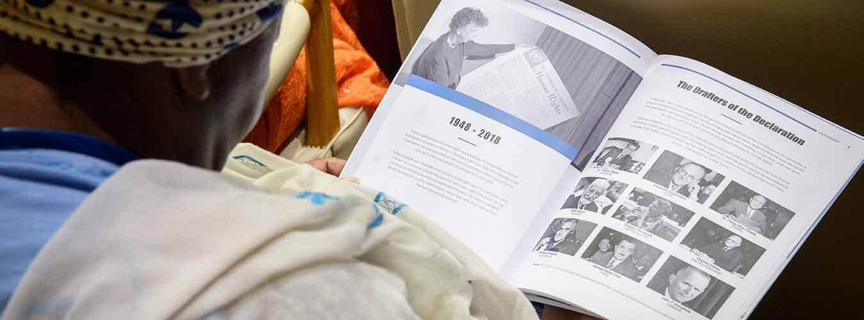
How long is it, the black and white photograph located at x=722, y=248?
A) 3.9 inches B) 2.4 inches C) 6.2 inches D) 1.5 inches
B)
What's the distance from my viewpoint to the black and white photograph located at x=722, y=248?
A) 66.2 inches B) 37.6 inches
B)
